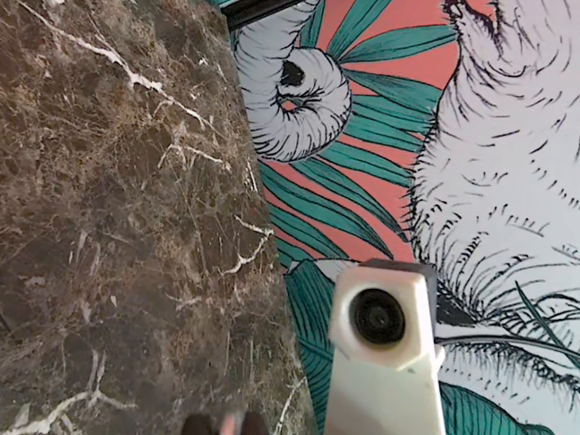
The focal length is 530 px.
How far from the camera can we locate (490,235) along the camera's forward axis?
2.359ft

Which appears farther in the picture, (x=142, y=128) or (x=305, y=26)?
(x=305, y=26)

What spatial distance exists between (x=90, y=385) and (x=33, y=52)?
212mm

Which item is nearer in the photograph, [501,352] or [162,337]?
[162,337]

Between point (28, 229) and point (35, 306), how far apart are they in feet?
0.142

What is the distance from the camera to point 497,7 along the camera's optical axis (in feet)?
2.314

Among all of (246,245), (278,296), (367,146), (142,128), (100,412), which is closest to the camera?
(100,412)

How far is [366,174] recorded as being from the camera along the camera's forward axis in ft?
2.505

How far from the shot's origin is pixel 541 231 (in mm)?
701

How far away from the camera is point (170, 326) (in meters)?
0.446

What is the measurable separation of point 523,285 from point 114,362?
526 millimetres

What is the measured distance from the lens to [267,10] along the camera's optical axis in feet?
2.570

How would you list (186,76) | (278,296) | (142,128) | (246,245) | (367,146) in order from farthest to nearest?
(367,146) > (278,296) > (246,245) > (186,76) > (142,128)

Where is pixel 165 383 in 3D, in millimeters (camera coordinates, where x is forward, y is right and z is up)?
(425, -99, -116)

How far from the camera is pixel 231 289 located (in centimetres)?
56.8

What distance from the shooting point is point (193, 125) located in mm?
566

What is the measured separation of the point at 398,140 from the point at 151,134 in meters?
0.387

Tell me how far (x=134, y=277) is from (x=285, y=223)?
40.6cm

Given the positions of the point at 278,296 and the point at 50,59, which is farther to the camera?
the point at 278,296

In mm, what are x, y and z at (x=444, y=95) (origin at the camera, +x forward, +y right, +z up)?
(729, 203, 157)

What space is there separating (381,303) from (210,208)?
36.3cm

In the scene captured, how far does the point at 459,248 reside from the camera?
0.731 meters

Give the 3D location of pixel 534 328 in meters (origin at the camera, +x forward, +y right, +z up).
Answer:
(0.709, 0.290, -0.119)
